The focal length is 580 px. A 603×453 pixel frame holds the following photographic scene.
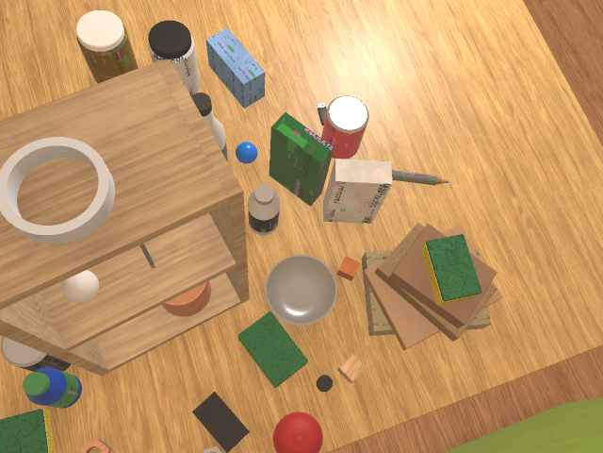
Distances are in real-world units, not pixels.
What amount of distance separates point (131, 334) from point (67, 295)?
0.25 metres

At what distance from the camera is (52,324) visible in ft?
2.32

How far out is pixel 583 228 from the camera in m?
1.07

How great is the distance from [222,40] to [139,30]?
0.20 metres

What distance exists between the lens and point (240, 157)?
1.04 meters

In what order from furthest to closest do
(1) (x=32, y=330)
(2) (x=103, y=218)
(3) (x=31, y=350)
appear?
1. (3) (x=31, y=350)
2. (1) (x=32, y=330)
3. (2) (x=103, y=218)

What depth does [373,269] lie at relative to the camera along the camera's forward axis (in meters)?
0.95

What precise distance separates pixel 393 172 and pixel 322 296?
26.9 centimetres

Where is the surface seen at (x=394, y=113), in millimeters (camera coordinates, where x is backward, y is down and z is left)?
(-1129, -221, -182)

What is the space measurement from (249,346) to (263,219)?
0.673ft

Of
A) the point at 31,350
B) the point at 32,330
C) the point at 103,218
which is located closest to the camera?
the point at 103,218

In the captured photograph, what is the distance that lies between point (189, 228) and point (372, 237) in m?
0.38

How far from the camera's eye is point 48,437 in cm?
87.0

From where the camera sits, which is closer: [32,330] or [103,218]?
[103,218]

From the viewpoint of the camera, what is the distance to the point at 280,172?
3.331ft

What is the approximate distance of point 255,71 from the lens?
1.04 metres

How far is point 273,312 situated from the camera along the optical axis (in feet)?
3.10

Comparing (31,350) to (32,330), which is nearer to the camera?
(32,330)

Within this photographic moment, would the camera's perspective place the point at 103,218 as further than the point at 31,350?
No

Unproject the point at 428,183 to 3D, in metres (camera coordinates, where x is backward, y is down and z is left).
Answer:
(-1.070, -0.080, -0.236)

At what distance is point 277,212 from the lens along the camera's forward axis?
0.96 meters

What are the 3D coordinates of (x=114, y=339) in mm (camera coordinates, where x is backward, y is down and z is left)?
(-931, 178, 295)

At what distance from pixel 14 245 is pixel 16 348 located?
35.9 cm
